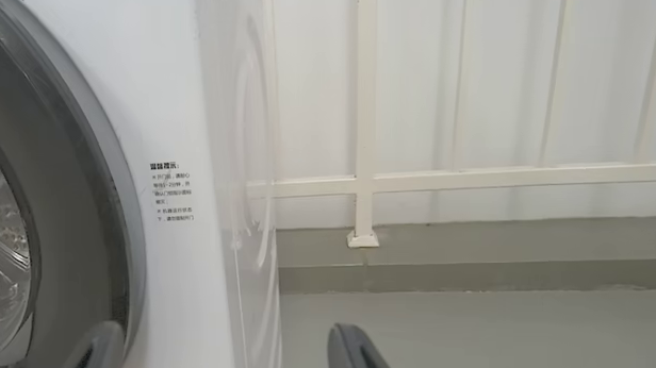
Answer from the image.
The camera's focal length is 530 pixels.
**Question:** distance camera the point at 310,298
Use mm.
**Answer:** 1139 mm.

**Question:** distance camera the point at 285,266
Use mm.
**Answer:** 1134 mm.

**Question:** distance camera the point at 16,272
Use mm.
**Answer:** 426 mm.

**Question:** distance camera the point at 442,151
Use mm.
**Answer:** 1252 mm.

**Question:** distance camera the point at 464,190
Use mm.
**Answer:** 1328 mm.

**Question:** distance camera the point at 28,89
Use mm.
**Answer:** 307 mm.

**Question:** If I'm looking through this camera, how far away is the point at 558,258 (mm)?
**Answer:** 1168 mm.

**Question:** Let me check the distance from the point at 285,266 to the point at 464,190. Use mm.
**Answer:** 473 mm.

